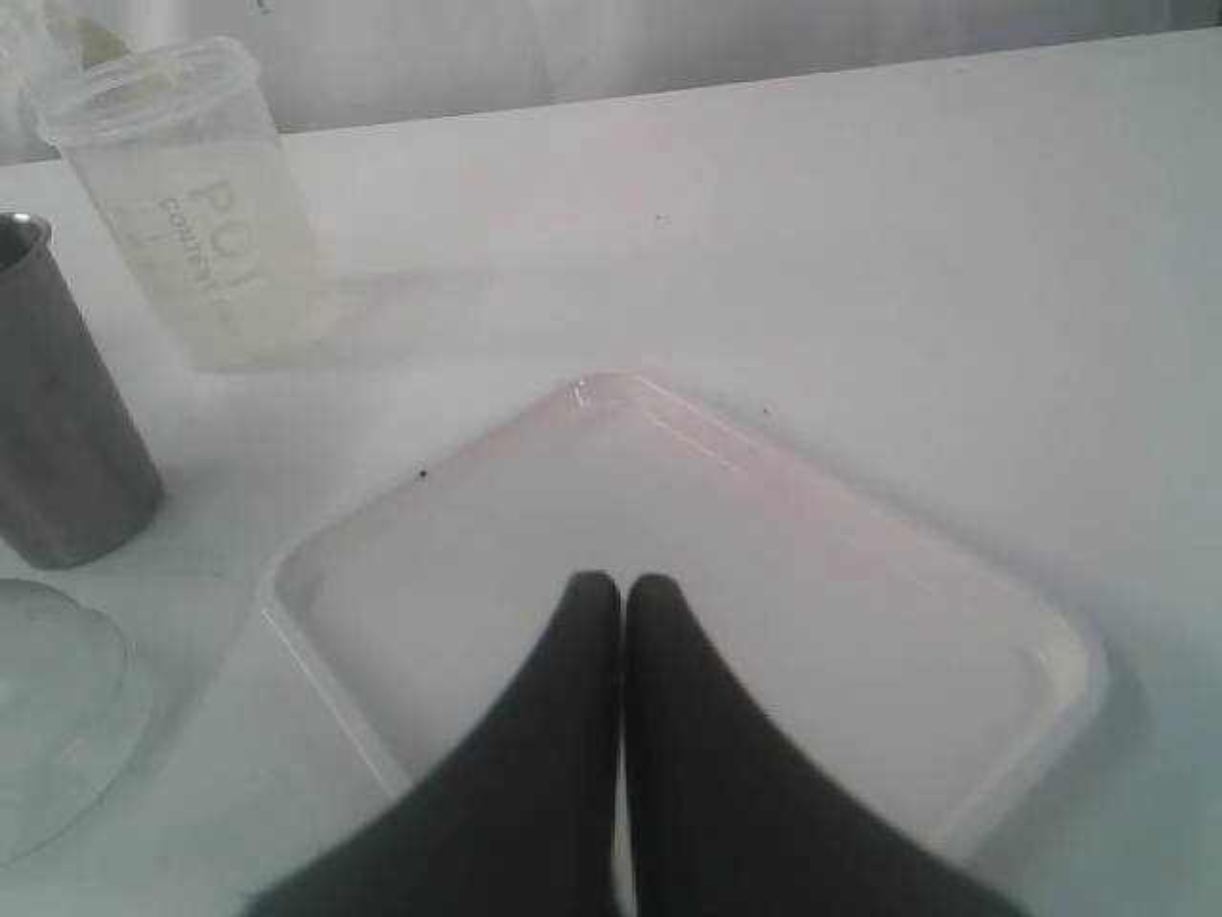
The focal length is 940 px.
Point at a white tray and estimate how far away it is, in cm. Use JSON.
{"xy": [802, 554], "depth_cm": 33.0}
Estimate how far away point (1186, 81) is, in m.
0.59
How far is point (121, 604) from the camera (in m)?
0.37
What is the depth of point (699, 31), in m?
0.73
